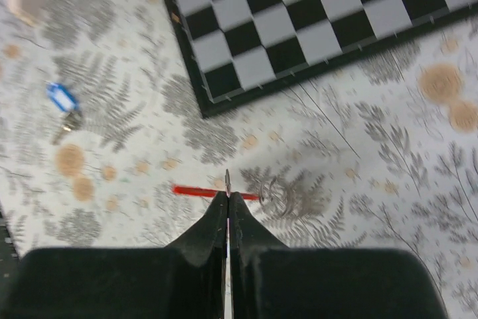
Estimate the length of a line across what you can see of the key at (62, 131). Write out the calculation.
Real size: about 5.1 cm
Edge pixels: (52, 141), (80, 114)
Size in pixels = sqrt((80 - 52)^2 + (141 - 114)^2) = 39 px
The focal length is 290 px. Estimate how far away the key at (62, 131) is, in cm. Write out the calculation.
Depth = focal length * real size / size in pixels = 290 * 5.1 / 39 = 37.9 cm
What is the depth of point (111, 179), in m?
0.34
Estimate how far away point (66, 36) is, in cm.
36.8
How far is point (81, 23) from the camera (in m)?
0.37
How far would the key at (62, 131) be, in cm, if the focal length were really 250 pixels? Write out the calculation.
Depth = focal length * real size / size in pixels = 250 * 5.1 / 39 = 32.7 cm
